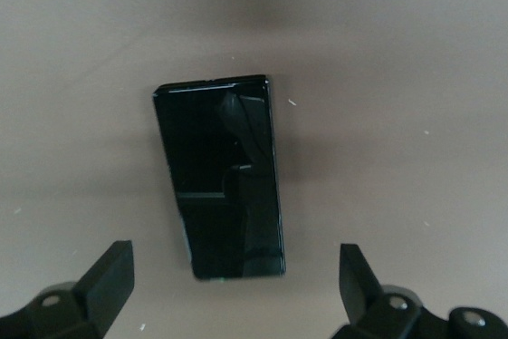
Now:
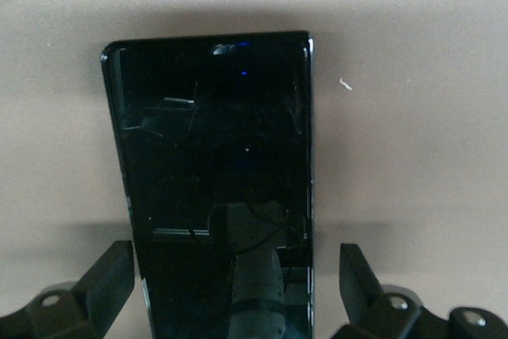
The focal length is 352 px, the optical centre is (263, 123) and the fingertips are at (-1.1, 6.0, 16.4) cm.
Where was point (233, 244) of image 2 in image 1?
[244, 202]
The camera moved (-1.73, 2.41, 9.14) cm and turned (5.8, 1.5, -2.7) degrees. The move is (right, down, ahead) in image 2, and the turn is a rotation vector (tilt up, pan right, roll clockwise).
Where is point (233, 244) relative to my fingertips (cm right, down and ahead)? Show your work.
In image 1: (244, 202)
Lens distortion: too large to triangulate
Depth by eye ~ 13.4 cm
Right of the camera = (x - centre x) * depth / focal length = (233 - 263) * 13.4 / 352 = -1.1 cm
Down from the camera = (y - centre y) * depth / focal length = (244 - 123) * 13.4 / 352 = 4.6 cm
Offset = (right, down, depth) - fingertips = (-1.1, 4.6, 13.4) - (-1.1, 6.0, 16.4) = (0.0, -1.4, -3.0) cm
Between the fingers? maybe
